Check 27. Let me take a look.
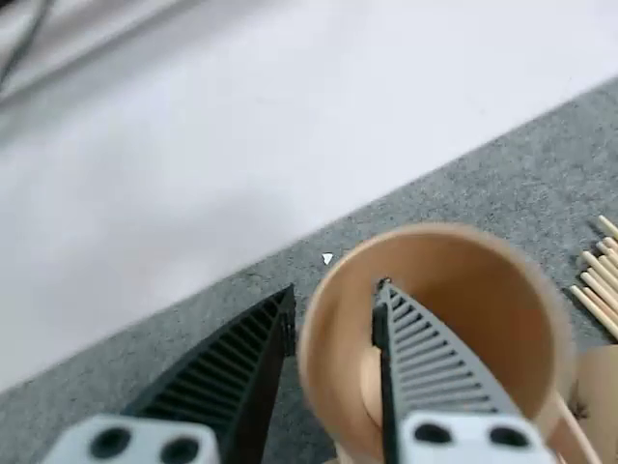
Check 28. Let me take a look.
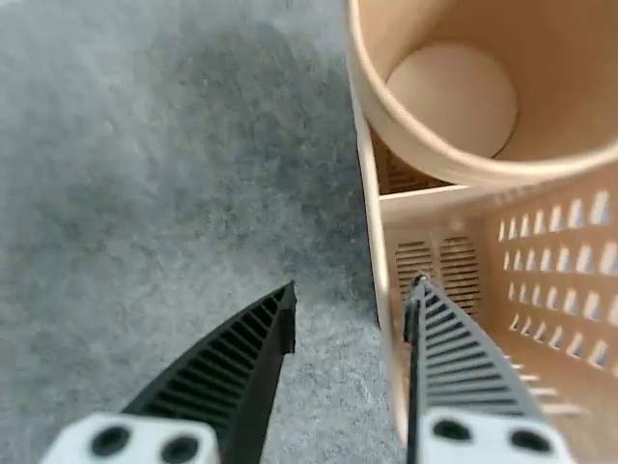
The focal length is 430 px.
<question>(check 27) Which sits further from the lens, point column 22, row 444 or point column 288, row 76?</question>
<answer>Farther: point column 22, row 444</answer>
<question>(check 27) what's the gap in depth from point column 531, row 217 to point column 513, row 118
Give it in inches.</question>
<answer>Just about 2.1 in.</answer>
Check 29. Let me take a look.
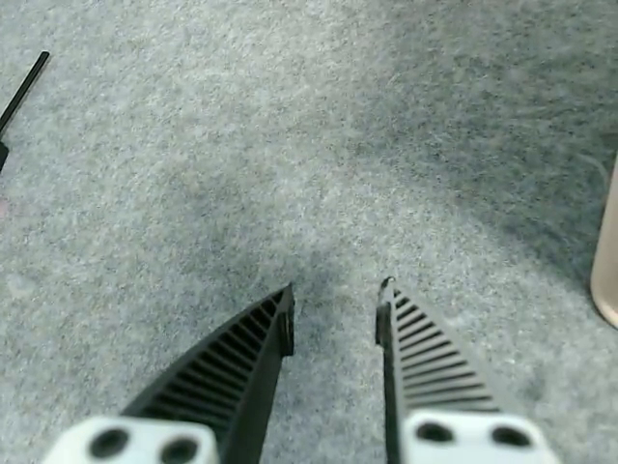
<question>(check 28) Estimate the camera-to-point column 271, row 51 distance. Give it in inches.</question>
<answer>Somewhere near 10.4 in.</answer>
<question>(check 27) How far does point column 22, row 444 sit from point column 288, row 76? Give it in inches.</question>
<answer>They're about 15.7 in apart.</answer>
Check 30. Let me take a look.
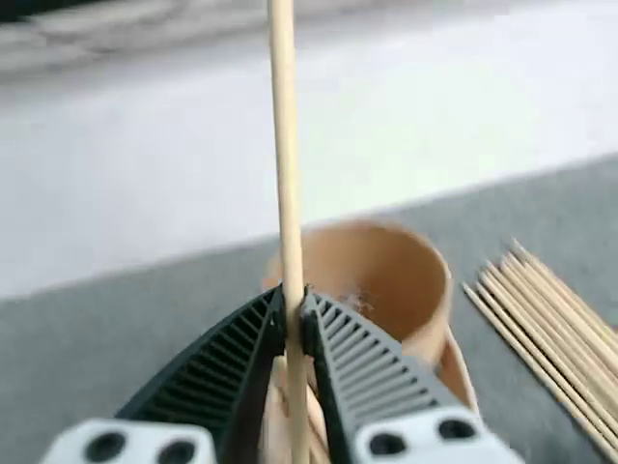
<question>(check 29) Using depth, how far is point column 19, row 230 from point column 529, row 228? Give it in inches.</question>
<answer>They're about 11.1 in apart.</answer>
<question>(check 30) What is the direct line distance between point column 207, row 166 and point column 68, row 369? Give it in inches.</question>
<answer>Estimated: 9.3 in.</answer>
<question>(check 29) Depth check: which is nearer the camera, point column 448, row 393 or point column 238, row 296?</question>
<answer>Point column 448, row 393 is closer to the camera.</answer>
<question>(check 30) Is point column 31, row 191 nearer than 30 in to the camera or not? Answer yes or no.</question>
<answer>Yes.</answer>
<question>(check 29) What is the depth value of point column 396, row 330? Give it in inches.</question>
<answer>Roughly 4.2 in from the viewpoint.</answer>
